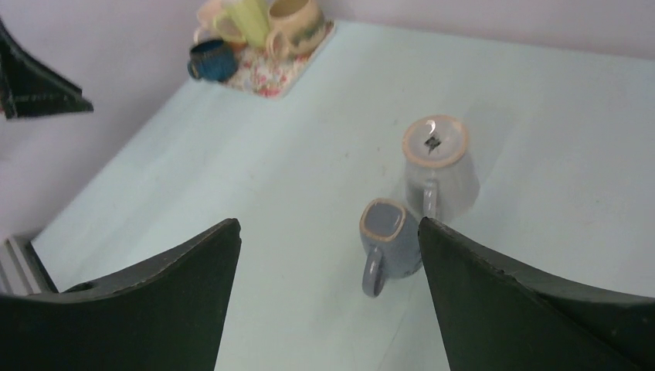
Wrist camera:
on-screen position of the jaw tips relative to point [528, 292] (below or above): above
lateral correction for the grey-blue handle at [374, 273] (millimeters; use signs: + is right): 43
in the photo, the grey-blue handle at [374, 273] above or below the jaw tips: below
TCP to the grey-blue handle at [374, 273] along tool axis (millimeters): 58
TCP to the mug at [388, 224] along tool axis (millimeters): 90
